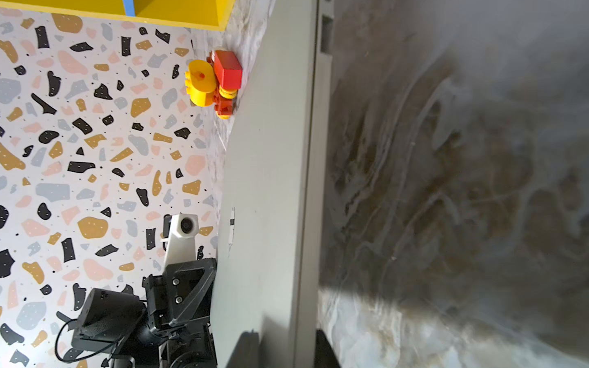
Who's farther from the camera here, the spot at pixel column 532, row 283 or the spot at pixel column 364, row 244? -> The spot at pixel column 364, row 244
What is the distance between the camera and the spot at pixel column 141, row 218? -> 727mm
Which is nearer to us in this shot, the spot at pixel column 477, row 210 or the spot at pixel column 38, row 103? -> The spot at pixel column 477, row 210
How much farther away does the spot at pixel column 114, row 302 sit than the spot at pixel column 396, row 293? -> 171mm
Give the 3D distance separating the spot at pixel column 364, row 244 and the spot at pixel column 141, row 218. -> 710mm
